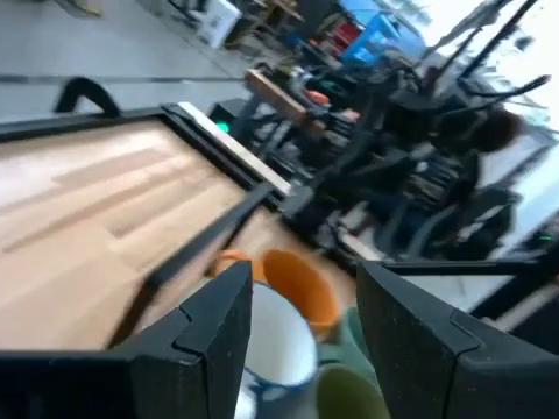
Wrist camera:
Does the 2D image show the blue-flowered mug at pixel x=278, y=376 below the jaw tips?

yes

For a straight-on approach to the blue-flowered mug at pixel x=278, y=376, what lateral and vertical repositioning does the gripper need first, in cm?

left: 0.8, then down: 11.9

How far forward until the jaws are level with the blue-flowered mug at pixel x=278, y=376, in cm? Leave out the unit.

8.7

